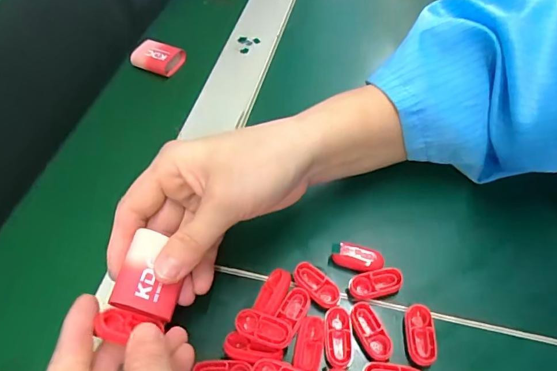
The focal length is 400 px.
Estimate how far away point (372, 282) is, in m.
0.252
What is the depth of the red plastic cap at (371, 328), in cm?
24.2
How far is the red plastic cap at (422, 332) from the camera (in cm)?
24.0
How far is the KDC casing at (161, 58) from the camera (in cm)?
39.6
